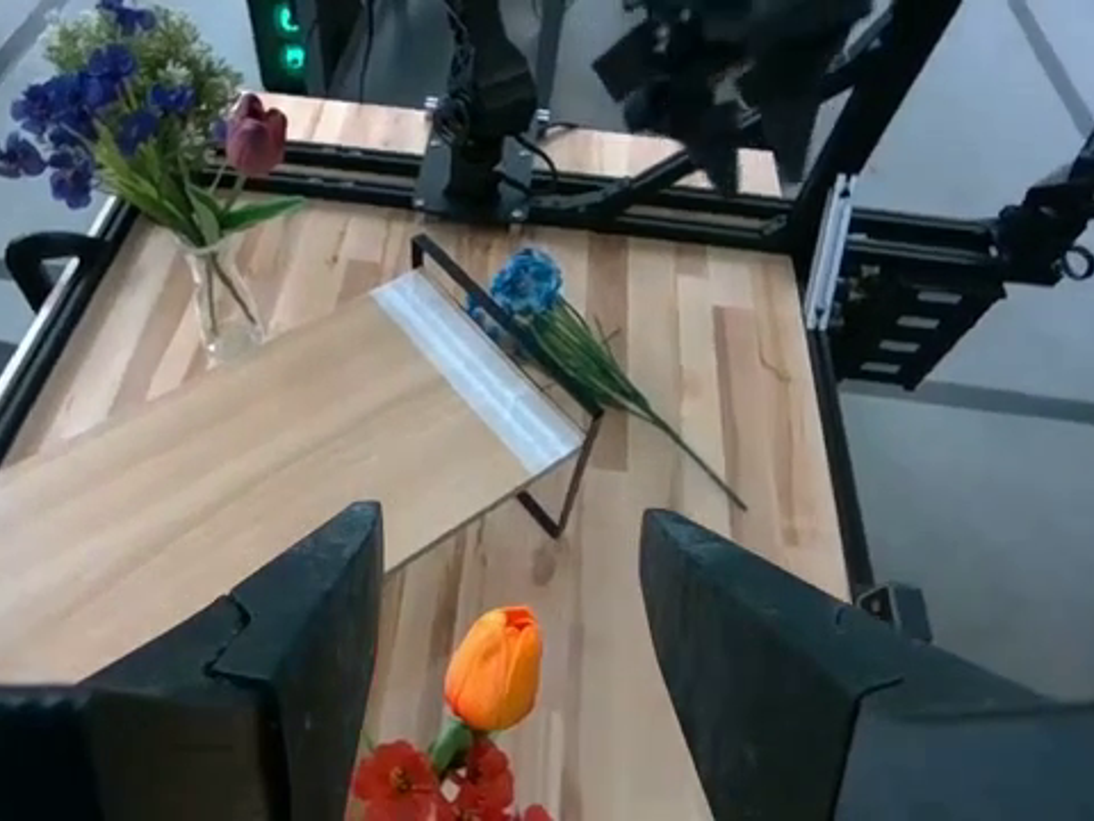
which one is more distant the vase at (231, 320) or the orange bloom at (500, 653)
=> vase
